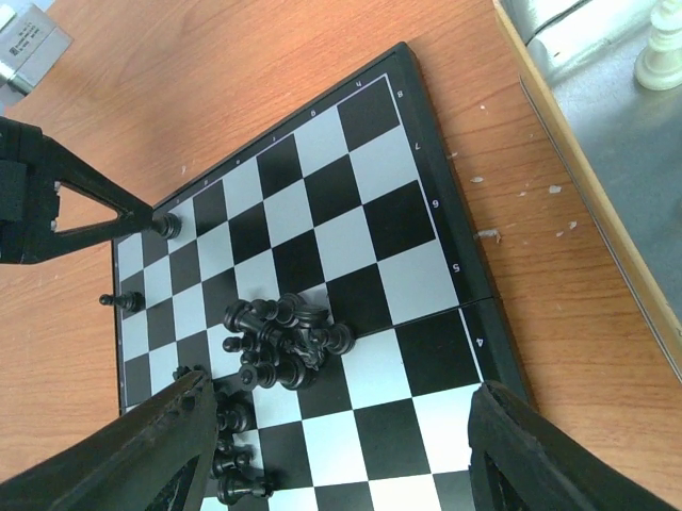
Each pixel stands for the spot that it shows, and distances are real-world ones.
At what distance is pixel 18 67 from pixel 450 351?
247mm

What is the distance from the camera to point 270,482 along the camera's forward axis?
213 mm

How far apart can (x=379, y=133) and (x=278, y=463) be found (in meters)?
0.180

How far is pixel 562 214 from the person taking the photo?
6.99 inches

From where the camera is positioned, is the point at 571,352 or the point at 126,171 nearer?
the point at 571,352

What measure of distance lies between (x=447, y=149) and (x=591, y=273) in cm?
8.5

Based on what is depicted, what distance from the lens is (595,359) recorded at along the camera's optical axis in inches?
6.42

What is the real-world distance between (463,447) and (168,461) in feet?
0.436

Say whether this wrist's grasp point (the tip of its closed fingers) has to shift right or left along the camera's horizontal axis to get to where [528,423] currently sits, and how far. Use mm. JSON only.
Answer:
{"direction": "right", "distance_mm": 30}

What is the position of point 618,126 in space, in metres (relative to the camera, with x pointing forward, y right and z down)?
(0.168, 0.113, -0.052)

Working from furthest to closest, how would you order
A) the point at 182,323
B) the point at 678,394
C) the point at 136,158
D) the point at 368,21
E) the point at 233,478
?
the point at 136,158 > the point at 182,323 > the point at 368,21 > the point at 233,478 > the point at 678,394

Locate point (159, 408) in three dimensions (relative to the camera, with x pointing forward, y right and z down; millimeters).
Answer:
(71, -31, 27)

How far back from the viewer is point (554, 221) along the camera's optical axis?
0.587 feet

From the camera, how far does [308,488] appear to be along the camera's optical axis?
205 millimetres

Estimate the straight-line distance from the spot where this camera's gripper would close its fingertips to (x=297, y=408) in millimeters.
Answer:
131

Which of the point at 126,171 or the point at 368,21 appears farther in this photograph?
the point at 126,171

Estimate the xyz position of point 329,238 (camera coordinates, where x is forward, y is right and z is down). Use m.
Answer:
(0.222, -0.006, -0.008)

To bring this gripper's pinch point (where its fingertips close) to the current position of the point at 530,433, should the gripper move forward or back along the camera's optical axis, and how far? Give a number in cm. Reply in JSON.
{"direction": "back", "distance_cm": 2.9}

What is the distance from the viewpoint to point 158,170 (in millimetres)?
353

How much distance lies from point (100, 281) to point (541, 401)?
1.204ft

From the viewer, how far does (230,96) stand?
1.032ft

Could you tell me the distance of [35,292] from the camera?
448 mm

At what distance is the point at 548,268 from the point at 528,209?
1.11 inches

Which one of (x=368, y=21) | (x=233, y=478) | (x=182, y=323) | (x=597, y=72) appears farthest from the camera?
(x=182, y=323)

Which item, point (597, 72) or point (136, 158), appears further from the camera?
point (136, 158)

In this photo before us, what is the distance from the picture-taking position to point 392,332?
194 millimetres

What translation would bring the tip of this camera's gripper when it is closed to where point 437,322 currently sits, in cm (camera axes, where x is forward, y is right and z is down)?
(8.8, 4.1, -0.2)
